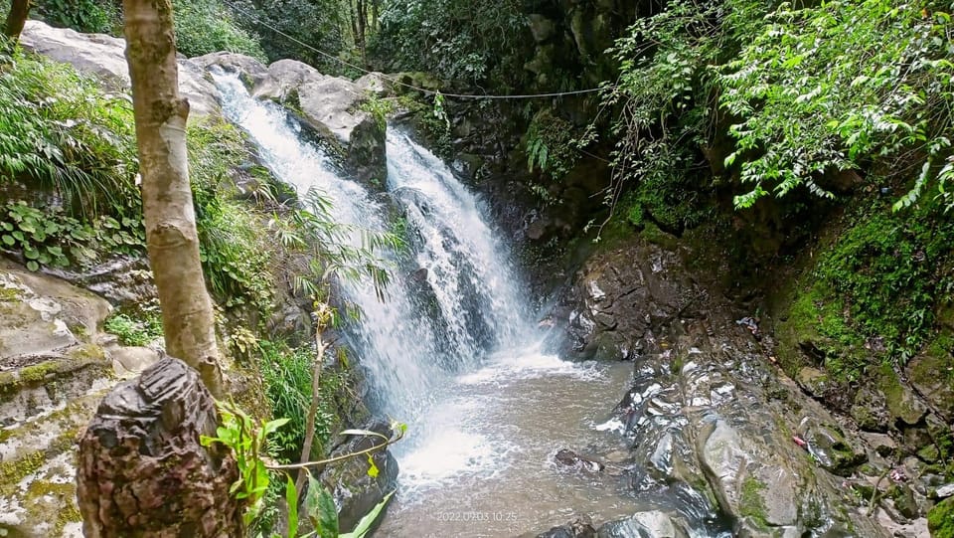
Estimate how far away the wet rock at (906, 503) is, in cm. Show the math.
Edge pixels: (898, 484), (911, 519)
Real size ≈ 27.6 cm
Apparent size = √((911 − 898)² + (519 − 484)²) = 37 px
Focal length ≈ 460 px
Distance = focal length × real size ÷ apparent size = 460 × 27.6 ÷ 37 = 343.1 cm
